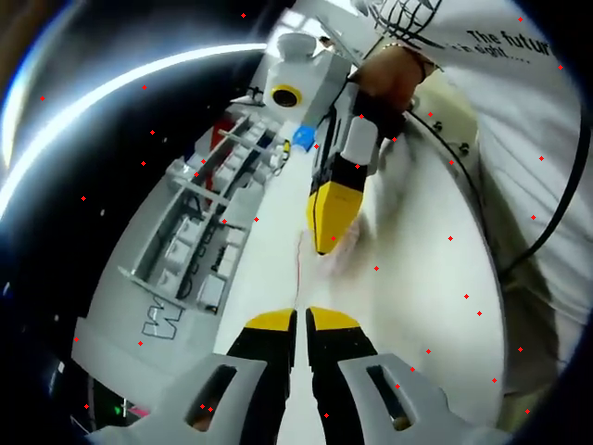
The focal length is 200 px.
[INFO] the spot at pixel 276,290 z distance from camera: 35.1 cm
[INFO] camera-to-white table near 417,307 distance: 9.7 cm
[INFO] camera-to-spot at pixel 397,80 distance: 13.0 cm
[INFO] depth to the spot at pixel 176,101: 255.8 cm
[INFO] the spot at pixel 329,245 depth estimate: 13.1 cm
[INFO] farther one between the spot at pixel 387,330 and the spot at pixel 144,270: the spot at pixel 144,270
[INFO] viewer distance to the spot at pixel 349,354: 6.2 cm
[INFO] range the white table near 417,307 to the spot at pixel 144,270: 303.1 cm
